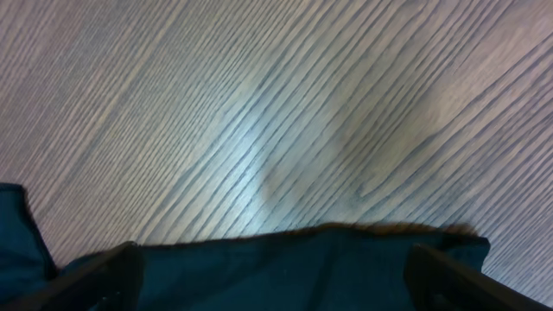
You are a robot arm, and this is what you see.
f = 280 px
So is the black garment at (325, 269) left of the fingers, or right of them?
right

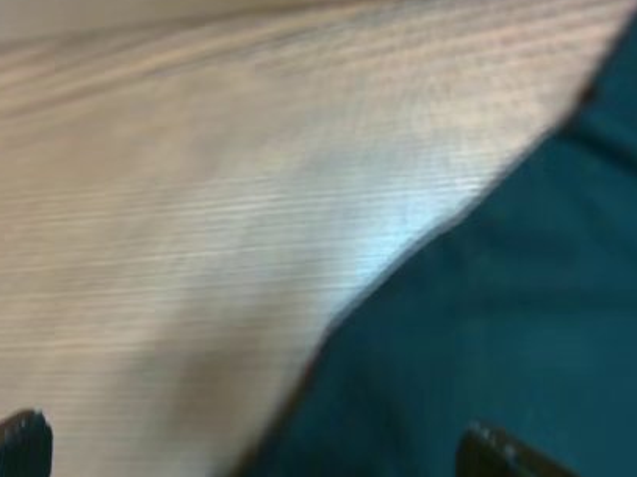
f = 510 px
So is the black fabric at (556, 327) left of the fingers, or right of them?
right

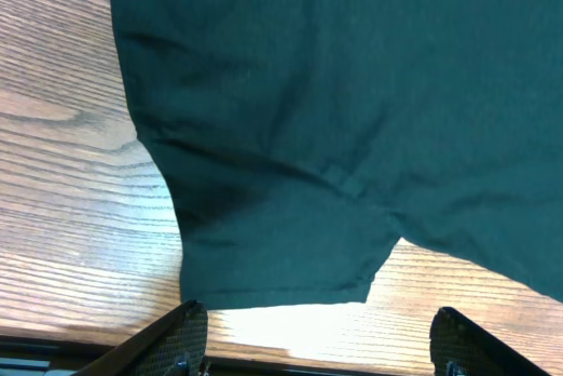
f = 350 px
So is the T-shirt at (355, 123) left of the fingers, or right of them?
right

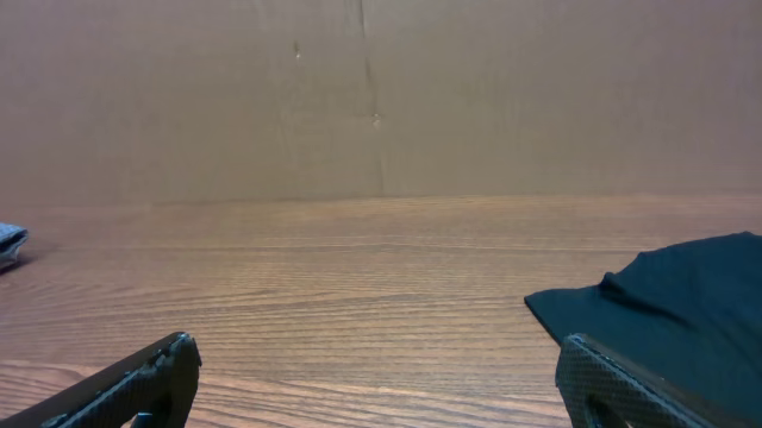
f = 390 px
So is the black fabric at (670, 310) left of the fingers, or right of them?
right

